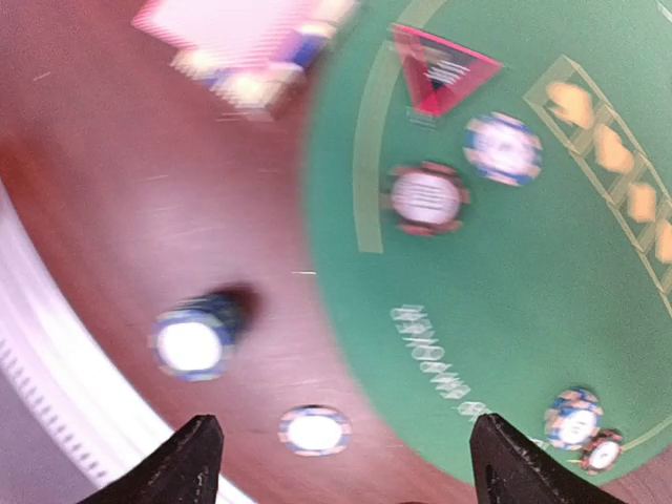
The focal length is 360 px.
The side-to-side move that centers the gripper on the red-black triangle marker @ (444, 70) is 0.059 m to the right.
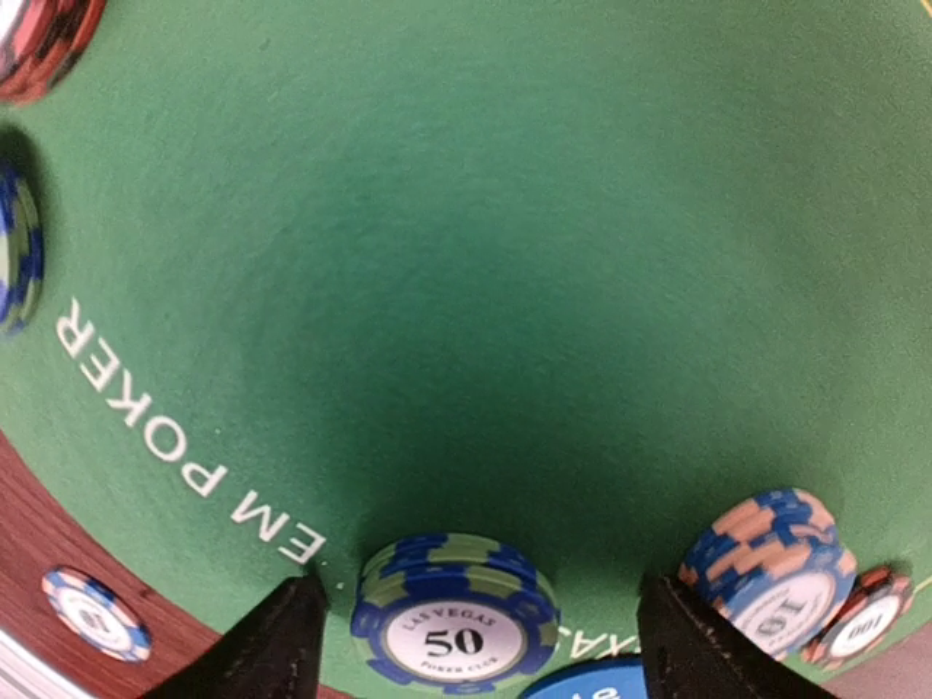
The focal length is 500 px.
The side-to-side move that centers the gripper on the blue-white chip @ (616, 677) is 0.035 m to the right.
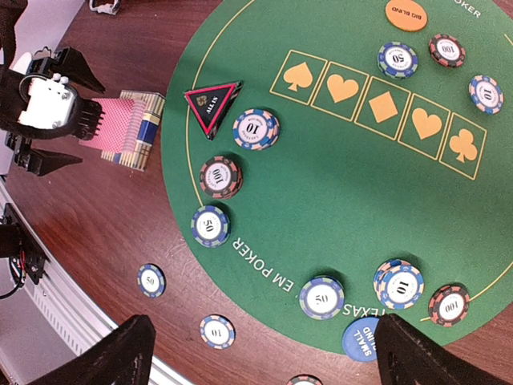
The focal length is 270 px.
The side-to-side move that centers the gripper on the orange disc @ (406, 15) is 0.161 m to the right.
